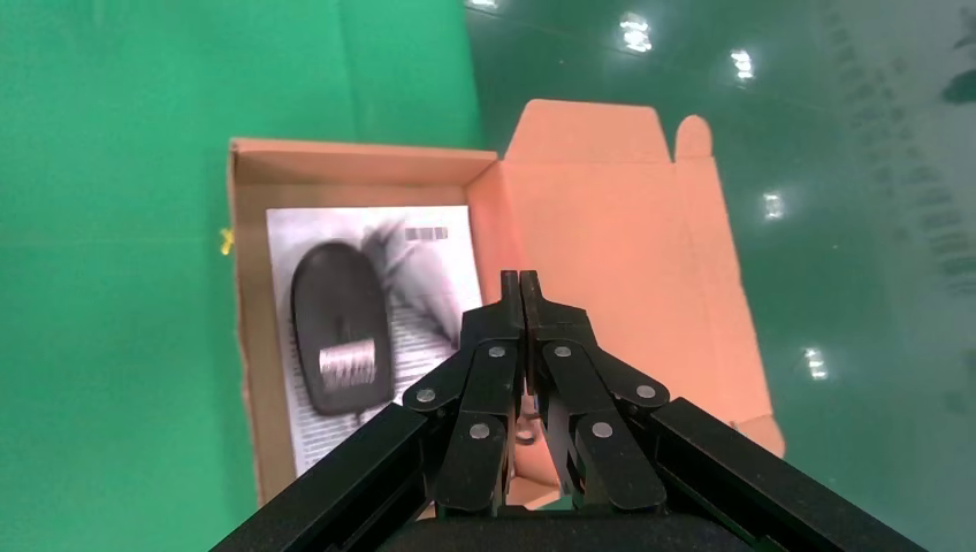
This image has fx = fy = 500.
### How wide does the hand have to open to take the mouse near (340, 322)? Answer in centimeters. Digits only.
5.9

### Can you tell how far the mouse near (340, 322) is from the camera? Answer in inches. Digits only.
12.7

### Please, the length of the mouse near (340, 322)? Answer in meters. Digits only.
0.111

